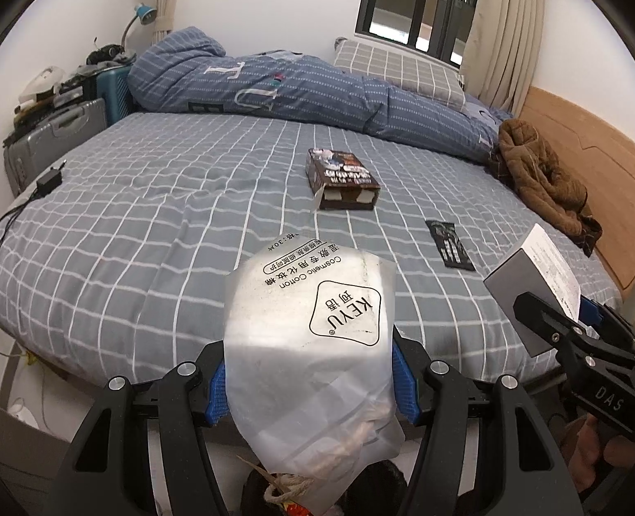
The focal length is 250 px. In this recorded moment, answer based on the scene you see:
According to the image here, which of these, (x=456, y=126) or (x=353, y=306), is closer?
(x=353, y=306)

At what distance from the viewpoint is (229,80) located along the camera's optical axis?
0.701 metres

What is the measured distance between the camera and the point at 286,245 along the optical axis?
11.2 centimetres

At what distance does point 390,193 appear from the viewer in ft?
1.531

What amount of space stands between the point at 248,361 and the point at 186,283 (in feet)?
0.608

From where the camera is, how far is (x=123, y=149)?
18.44 inches

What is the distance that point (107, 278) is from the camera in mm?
209

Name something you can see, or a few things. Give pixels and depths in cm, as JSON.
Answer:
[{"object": "cotton-pad bag", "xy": [310, 343], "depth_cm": 7.9}]

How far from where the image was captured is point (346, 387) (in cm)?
7.4

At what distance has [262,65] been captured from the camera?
0.695m

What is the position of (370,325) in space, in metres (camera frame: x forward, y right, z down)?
(0.085, 0.019, 0.024)

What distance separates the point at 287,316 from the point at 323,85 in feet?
2.861

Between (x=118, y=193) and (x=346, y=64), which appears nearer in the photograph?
(x=118, y=193)

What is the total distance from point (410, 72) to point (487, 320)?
1.086 metres

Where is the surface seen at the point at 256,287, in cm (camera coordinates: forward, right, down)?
(9.6, -2.4, 1.2)

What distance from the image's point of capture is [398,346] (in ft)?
0.288

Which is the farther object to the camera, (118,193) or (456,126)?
(456,126)

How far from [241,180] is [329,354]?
0.376 m
